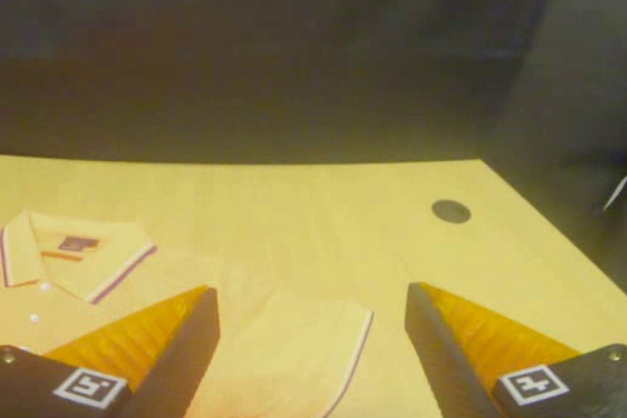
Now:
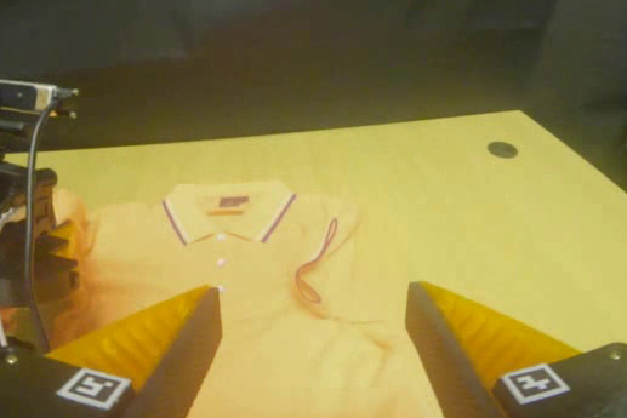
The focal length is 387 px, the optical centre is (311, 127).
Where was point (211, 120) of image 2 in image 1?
[88, 138]
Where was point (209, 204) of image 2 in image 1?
[49, 242]
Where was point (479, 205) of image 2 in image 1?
[399, 292]
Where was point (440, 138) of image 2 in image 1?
[368, 189]
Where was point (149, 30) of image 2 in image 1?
[25, 22]
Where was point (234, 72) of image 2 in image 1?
[113, 81]
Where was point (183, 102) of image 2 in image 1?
[57, 113]
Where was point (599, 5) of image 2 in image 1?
[594, 34]
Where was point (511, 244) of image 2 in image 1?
hidden
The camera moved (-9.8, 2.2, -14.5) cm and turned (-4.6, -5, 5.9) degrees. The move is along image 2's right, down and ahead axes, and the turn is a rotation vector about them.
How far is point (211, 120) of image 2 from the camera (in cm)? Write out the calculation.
In image 1: (88, 138)
Lens distortion: too large to triangulate
Estimated depth ≈ 65.7 cm
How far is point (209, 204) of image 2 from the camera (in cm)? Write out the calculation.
In image 1: (49, 242)
Lens distortion: too large to triangulate
Estimated depth ≈ 49.5 cm
